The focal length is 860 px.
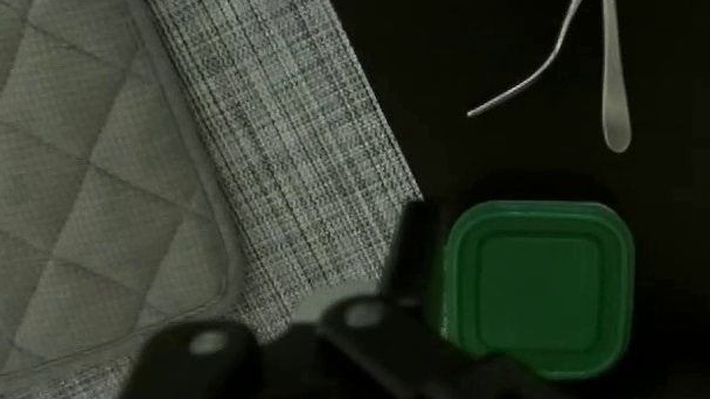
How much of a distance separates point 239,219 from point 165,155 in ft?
0.163

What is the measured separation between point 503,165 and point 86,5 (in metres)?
0.218

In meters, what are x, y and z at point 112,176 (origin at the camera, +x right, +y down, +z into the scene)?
(-0.120, -0.013, 0.464)

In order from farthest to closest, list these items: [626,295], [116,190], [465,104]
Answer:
[116,190] > [465,104] > [626,295]

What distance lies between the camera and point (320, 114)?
0.445 metres

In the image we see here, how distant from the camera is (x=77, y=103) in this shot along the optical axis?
455 mm

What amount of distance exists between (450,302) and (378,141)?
90 millimetres

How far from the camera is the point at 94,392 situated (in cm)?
50.9

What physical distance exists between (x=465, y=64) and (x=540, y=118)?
47mm

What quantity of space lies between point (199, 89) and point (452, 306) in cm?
16.9

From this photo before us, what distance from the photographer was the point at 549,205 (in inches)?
15.88

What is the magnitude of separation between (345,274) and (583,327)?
0.129m

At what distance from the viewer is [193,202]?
460 mm

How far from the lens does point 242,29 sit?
0.440 meters

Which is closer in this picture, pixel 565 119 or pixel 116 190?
pixel 565 119

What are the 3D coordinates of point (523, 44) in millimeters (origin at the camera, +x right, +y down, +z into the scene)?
(83, -77, 416)

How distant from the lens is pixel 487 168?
1.431 ft

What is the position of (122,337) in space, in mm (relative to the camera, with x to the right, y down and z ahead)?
(-119, 72, 488)

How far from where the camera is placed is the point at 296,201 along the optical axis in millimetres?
459

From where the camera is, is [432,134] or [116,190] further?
[116,190]

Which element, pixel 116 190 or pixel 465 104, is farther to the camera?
pixel 116 190

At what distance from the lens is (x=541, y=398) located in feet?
0.296

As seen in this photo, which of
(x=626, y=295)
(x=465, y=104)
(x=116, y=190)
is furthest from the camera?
(x=116, y=190)
